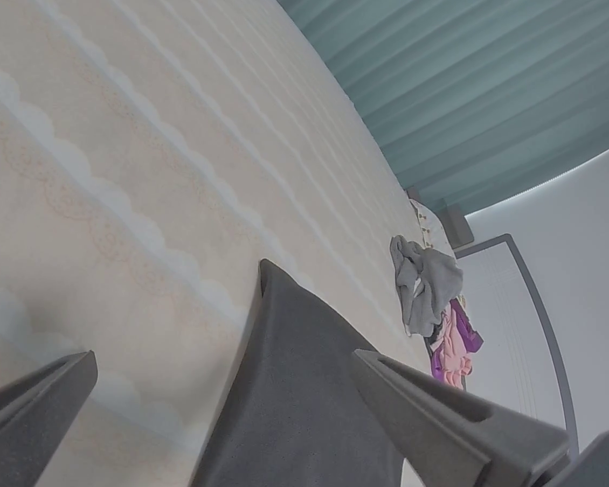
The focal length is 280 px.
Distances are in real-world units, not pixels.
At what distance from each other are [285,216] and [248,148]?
0.244 ft

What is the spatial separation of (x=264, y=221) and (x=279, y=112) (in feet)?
0.639

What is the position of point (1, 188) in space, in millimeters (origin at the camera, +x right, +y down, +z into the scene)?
(-122, -21, 70)

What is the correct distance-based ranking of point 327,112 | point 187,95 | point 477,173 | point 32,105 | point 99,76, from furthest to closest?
point 477,173 > point 327,112 > point 187,95 > point 99,76 > point 32,105

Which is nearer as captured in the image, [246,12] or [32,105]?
[32,105]

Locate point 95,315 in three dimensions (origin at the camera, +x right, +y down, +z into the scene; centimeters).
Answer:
(-8.7, 3.3, 9.7)

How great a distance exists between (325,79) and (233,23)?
52.4cm

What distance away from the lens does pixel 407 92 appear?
4.508ft

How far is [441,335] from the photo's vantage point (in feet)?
2.288

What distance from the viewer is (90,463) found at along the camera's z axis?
73 millimetres

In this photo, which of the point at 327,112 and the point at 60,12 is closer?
the point at 60,12

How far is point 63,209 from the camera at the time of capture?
0.311 ft

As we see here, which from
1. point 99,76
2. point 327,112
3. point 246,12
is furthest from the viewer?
point 327,112

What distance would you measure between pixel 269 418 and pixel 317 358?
0.204 ft

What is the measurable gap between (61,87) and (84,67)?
0.029 m

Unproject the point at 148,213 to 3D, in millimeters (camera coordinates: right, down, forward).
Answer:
(-85, -16, 138)

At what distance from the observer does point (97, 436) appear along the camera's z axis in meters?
0.080

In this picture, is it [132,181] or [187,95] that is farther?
[187,95]

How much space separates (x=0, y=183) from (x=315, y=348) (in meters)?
0.216

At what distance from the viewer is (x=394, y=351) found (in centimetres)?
43.4

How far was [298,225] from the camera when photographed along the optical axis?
284 mm

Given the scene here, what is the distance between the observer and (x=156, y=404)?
108 mm

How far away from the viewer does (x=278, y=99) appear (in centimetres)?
37.2
